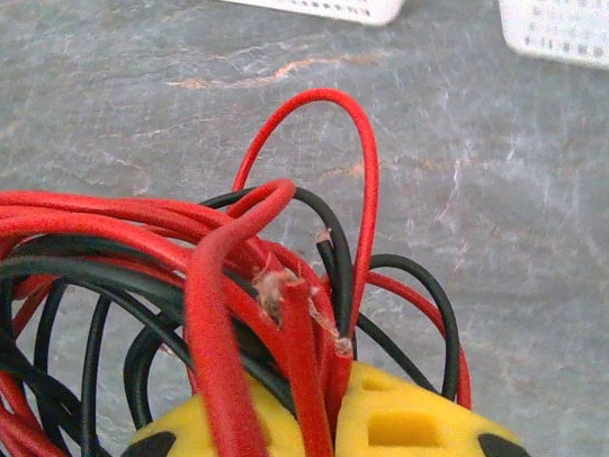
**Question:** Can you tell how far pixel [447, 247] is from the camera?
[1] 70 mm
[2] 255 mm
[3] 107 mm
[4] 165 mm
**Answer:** [2]

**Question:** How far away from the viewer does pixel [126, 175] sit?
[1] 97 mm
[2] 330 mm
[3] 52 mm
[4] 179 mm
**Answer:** [2]

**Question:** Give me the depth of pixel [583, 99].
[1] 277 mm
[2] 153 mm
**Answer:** [1]

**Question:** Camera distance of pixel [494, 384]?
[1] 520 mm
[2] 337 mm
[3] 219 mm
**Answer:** [3]

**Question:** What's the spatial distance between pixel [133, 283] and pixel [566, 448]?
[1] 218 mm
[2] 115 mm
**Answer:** [1]

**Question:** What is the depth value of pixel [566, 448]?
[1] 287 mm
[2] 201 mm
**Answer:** [2]

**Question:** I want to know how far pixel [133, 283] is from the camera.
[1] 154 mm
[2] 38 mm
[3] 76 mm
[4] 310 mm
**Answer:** [3]

